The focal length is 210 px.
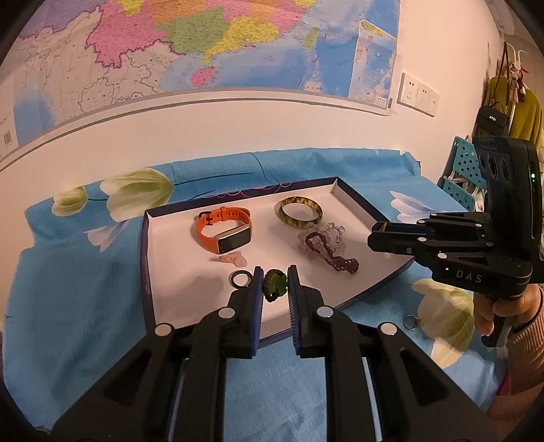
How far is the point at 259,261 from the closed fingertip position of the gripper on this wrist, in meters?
0.09

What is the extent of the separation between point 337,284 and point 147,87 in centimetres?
35.0

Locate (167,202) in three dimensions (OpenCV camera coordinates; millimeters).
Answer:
(-171, -27, 306)

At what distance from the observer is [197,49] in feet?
0.67

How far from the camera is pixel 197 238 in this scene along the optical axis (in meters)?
0.24

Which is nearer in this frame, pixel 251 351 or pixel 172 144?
pixel 251 351

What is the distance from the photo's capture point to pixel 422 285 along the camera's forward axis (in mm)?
208

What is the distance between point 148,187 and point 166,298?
18.7 cm

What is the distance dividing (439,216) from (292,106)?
28.4 cm

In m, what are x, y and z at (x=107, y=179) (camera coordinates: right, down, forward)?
(-0.262, -0.063, 0.248)

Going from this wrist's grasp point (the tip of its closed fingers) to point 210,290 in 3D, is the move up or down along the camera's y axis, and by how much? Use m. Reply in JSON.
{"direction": "down", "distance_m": 0.034}

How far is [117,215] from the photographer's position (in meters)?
0.27

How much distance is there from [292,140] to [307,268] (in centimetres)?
24.5

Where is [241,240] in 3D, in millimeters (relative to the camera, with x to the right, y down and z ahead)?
(-35, 23, 230)

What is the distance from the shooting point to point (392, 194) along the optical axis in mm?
374

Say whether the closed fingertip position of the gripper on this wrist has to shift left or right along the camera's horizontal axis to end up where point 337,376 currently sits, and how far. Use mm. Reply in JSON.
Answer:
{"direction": "right", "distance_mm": 19}

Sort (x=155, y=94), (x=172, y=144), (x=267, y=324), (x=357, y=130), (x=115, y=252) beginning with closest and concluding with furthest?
(x=267, y=324)
(x=115, y=252)
(x=155, y=94)
(x=172, y=144)
(x=357, y=130)

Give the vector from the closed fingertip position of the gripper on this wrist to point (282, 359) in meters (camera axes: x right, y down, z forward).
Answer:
(0.007, 0.082, 0.014)

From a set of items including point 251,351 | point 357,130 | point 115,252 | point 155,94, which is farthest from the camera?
point 357,130

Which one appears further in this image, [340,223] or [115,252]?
[340,223]

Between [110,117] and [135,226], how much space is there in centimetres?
16.7

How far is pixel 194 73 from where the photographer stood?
0.23 meters

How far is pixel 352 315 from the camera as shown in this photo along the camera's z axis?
0.18 meters

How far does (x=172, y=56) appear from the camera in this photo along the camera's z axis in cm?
19.5

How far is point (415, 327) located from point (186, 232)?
0.29 meters

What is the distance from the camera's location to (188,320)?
0.525 ft

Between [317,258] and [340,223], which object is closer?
[317,258]
